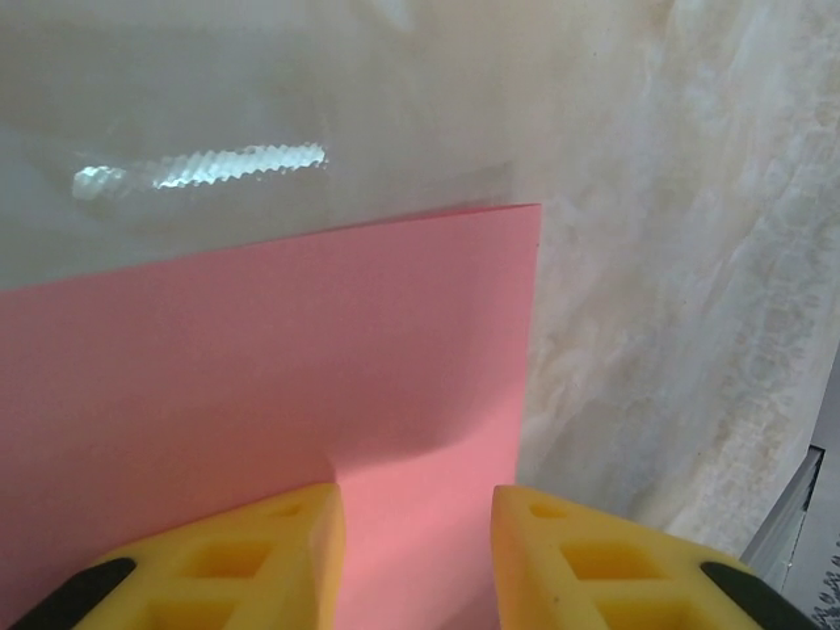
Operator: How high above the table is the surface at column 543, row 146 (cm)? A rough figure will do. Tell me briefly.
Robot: It's 0 centimeters up.
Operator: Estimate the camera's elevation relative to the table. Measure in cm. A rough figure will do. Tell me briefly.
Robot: It's 7 centimeters up.
